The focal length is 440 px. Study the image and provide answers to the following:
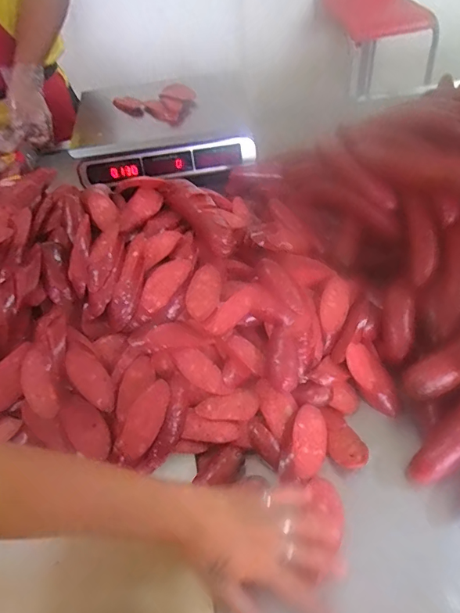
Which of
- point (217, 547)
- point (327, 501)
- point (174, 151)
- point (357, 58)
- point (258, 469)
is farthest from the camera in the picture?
point (357, 58)

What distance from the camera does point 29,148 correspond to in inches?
42.44

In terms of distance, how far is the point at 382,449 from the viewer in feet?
1.686

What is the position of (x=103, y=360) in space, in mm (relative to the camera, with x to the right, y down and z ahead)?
(-147, 63, 513)

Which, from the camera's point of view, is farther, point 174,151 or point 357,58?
point 357,58

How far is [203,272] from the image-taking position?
534 millimetres

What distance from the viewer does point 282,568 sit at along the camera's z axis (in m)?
0.395

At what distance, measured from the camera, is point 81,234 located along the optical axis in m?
0.549

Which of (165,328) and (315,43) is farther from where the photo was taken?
(315,43)

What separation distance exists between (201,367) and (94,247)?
0.194m

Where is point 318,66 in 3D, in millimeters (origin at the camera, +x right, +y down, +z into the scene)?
(434, -1182, 2166)

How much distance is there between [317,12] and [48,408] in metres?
2.241

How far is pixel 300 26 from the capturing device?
2.124 m

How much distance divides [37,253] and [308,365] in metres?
0.357

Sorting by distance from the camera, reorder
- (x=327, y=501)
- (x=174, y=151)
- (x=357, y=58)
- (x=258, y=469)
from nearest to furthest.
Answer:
(x=327, y=501) → (x=258, y=469) → (x=174, y=151) → (x=357, y=58)

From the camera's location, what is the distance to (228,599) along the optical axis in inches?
15.37

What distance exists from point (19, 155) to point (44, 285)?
2.051ft

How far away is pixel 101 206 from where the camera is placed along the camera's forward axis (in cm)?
60.8

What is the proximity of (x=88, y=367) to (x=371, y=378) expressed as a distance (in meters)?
0.332

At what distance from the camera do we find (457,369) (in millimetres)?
470

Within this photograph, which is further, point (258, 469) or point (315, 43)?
point (315, 43)

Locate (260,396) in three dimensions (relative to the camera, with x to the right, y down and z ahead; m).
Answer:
(0.036, 0.106, 0.523)

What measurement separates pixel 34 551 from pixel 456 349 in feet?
1.596
